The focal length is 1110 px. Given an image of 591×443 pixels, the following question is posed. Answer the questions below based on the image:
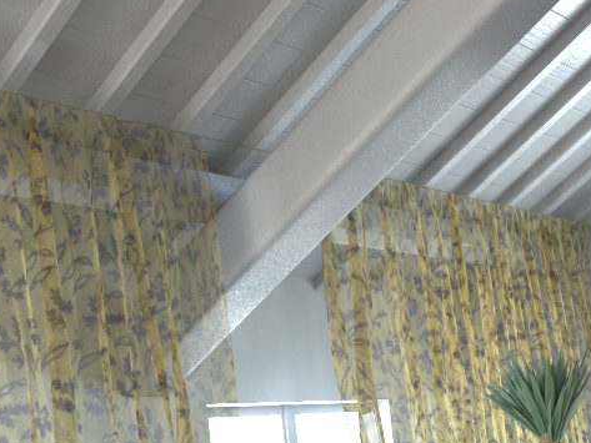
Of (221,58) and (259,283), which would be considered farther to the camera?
(259,283)

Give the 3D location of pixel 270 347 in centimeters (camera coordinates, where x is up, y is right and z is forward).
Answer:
(-66, -13, 577)

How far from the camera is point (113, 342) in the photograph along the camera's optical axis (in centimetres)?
910

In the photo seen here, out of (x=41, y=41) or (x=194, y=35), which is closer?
(x=41, y=41)

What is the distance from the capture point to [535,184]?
635 centimetres

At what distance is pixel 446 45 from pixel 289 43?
75cm

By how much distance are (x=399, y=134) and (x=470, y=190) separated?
75.9 inches

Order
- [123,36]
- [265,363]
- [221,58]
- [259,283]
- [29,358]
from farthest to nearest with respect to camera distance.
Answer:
[29,358], [265,363], [259,283], [221,58], [123,36]

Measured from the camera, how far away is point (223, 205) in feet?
15.2

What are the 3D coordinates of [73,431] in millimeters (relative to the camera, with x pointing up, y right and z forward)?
(-2405, -2551, 12575)

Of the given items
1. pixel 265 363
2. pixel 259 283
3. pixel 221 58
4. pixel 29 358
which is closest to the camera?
pixel 221 58

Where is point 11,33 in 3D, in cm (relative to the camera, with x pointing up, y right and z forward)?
(63, -95, 376)

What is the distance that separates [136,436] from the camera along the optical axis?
354 inches

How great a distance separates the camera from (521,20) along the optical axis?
401cm

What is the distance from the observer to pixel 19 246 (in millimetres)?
8816

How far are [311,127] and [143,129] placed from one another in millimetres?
5470

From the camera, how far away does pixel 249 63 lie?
434 cm

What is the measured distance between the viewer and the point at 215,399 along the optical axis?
9.65m

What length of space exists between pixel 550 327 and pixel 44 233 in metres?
6.30

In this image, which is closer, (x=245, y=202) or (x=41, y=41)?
(x=41, y=41)

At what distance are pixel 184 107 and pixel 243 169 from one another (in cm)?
52

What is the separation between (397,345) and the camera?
1133 centimetres

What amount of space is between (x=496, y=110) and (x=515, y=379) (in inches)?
77.5
